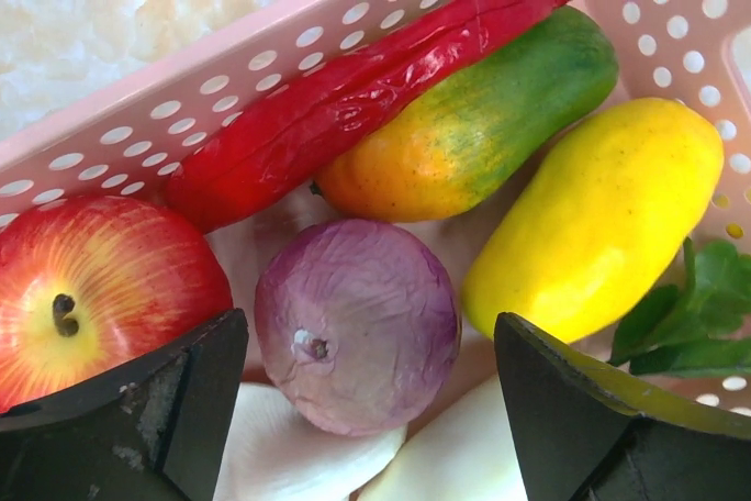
For someone behind the camera facing the same way, is the pink basket @ (108,147) on their left-hand side?
yes
To make the centring error on the pink basket @ (108,147) worse, should the camera be rotated right or left?
right
